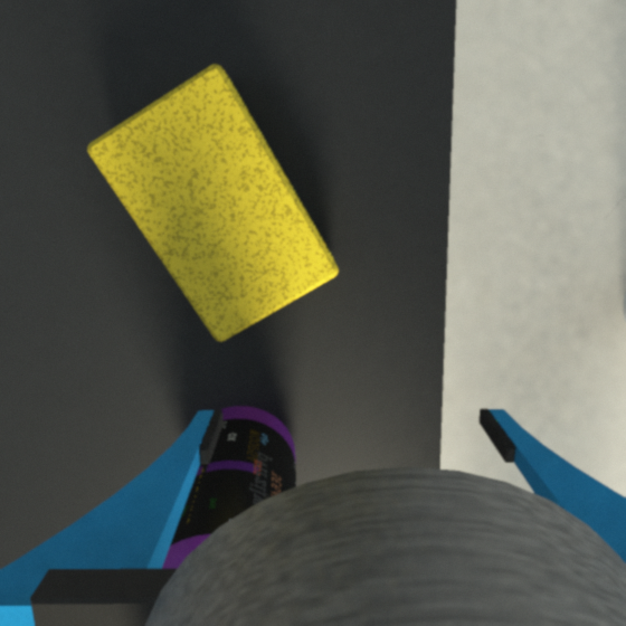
The depth of the sponge located at [215, 204] is 227 mm.
Of the surface at [312, 286] and the surface at [380, 385], the more remote from the camera is the surface at [380, 385].
Between the surface at [312, 445] and the surface at [39, 201], the one that lies farther from the camera is the surface at [312, 445].
The distance of the sponge located at [215, 204] from the surface at [110, 337] is about 106 mm.
The surface at [79, 93] appears at a camera distance of 248 mm.
The straight-line distance between the surface at [312, 286] and the surface at [380, 385] is 87 mm.
The image puts the surface at [424, 385] at a depth of 298 mm.
